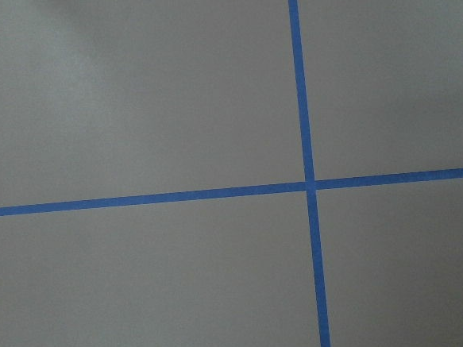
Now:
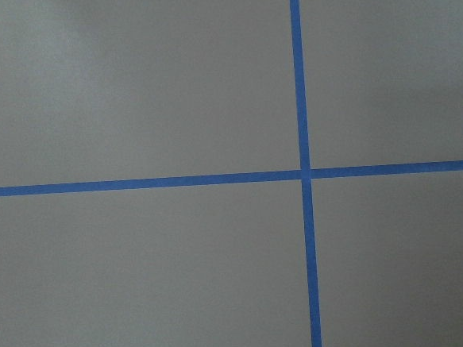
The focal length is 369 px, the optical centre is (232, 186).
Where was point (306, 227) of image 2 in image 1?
[312, 237]
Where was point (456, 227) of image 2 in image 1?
[462, 234]
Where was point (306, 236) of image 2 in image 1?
[313, 246]
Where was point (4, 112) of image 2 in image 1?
[21, 134]
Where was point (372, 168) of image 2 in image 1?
[376, 178]
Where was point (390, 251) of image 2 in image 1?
[396, 259]
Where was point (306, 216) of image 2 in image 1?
[312, 226]
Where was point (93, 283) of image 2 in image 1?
[107, 296]
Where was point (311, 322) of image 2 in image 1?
[320, 332]
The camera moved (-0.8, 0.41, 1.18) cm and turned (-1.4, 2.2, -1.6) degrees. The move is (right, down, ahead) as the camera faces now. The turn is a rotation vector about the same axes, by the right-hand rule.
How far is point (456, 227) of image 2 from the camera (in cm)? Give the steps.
In image 1: (462, 234)
Lens distortion: small
Without the rotation = (462, 234) rotated by (1.4, -2.2, 1.6) degrees = (441, 230)
Shift in x = 441 - 456 = -15 px
Pixels from centre = 441 - 232 = 209 px
Depth = (focal length · move right - pixels from centre · move ahead) / shift = (369 · (-0.8) - 209 · 1.18) / (-15) = (-295.2 - 246.62) / (-15) = -541.82 / (-15) = 36.1 cm
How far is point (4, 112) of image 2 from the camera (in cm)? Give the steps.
In image 1: (21, 134)
Lens distortion: small
Without the rotation = (21, 134) rotated by (1.4, -2.2, 1.6) degrees = (3, 117)
Shift in y = 117 - 112 = 5 px, too small to triangulate
Depth ≈ 41.8 cm
